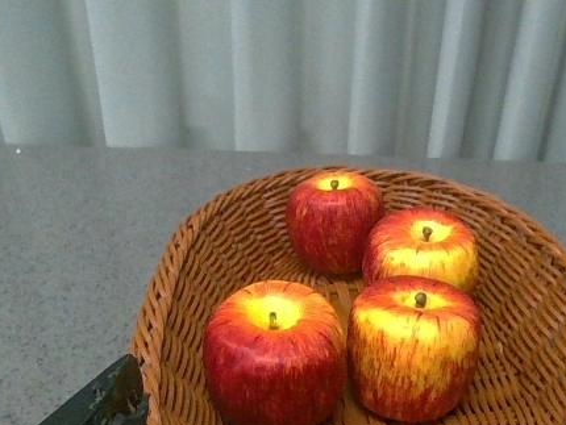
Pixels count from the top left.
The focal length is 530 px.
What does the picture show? It shows four red and yellow apples in a brown woven basket on a grey speckled surface.
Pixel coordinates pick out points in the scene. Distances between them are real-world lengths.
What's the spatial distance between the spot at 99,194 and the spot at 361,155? 31.5 centimeters
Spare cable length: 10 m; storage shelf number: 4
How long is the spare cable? The spare cable is 10 m long.
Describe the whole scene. A brown wicker basket holding four red and yellow apples sits on a grey speckled surface. Pale grey-blue curtains hang in the background. A dark object, likely part of the gripper, is visible at the lower left.
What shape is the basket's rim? The basket's rim is rounded.
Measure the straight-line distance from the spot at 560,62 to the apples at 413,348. 54.5 centimeters
